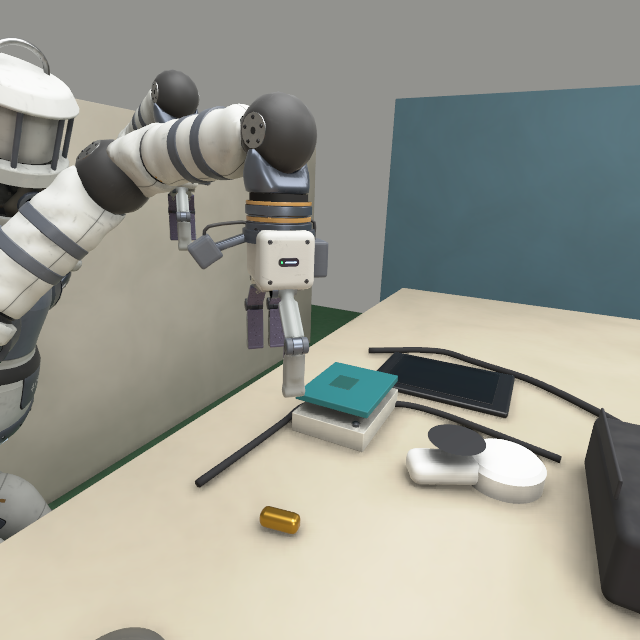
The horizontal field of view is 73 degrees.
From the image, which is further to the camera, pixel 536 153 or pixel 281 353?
pixel 281 353

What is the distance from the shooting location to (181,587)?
444mm

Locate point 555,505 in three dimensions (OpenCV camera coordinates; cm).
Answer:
(31.7, 25.0, 58.1)

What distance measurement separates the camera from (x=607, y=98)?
6.078ft

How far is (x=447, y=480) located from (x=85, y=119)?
1.594 meters

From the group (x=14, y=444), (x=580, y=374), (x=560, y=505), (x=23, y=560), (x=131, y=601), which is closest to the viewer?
(x=131, y=601)

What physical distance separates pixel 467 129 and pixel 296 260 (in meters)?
2.087

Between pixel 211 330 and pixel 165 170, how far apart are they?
183.9cm

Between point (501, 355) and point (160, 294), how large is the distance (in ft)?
4.675

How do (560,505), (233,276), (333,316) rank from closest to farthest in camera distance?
(560,505), (233,276), (333,316)

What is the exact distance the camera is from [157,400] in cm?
198.8

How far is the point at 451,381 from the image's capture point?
0.913m

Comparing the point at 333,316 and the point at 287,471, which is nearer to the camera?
the point at 287,471

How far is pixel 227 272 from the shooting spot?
228.9cm

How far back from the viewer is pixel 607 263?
2.000m

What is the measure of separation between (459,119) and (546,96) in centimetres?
38.1

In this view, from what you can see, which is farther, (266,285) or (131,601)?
(131,601)

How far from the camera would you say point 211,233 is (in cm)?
212.9

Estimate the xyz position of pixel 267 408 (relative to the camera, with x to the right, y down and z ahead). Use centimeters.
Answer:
(-9.8, 16.5, 80.6)

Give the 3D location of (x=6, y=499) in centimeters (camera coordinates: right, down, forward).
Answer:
(-59.6, 34.1, 82.0)

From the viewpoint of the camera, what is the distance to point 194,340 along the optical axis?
214.6cm

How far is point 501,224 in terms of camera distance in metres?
2.161

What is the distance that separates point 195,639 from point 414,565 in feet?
0.774
